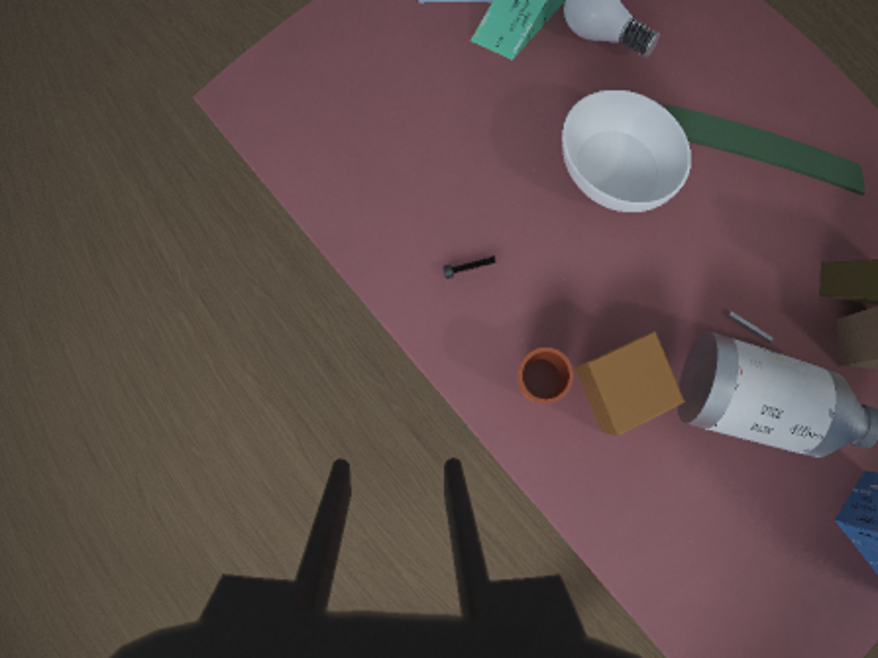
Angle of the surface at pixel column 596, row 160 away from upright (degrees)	90
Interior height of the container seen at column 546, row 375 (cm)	3.5
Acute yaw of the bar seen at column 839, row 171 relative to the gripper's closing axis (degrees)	12
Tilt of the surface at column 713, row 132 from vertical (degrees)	89
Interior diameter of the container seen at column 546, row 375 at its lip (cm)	2.8
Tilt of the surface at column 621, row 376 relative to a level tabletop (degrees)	0
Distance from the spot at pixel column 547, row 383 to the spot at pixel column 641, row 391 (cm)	6.6
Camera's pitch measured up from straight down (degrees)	11
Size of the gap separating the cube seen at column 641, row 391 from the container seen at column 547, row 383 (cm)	0.9
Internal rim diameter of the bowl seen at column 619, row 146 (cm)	8.7
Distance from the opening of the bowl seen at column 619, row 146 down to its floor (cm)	3.4
